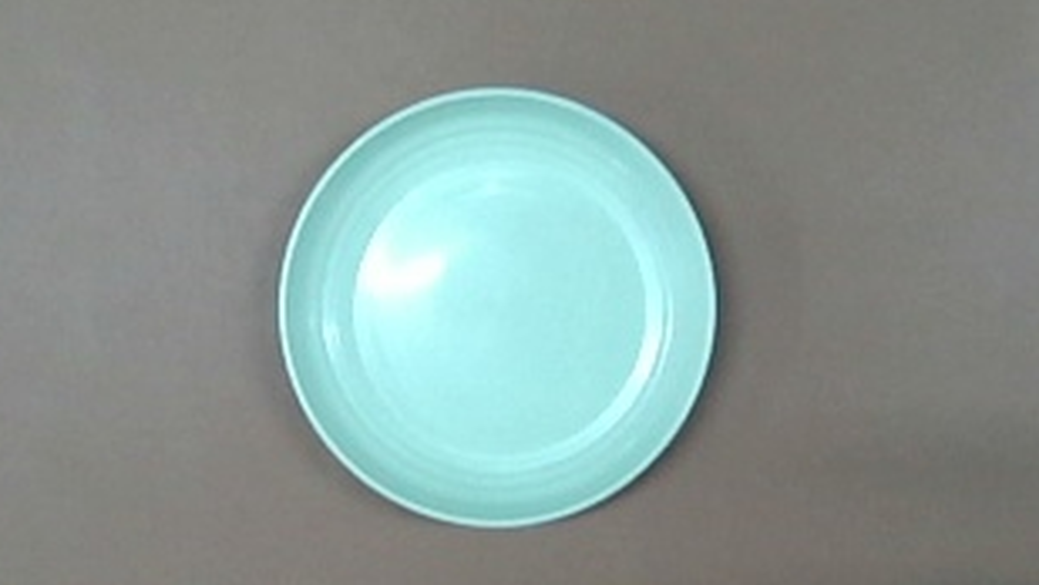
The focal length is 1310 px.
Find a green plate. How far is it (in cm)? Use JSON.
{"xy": [499, 304], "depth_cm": 61.6}
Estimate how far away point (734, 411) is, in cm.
61.9
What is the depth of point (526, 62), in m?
0.611
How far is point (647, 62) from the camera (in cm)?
60.9
